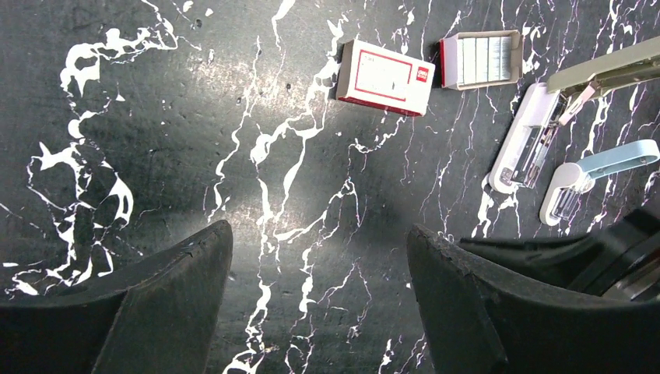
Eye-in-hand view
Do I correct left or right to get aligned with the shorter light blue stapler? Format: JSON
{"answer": "right"}
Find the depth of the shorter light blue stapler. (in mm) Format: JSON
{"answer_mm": 329}
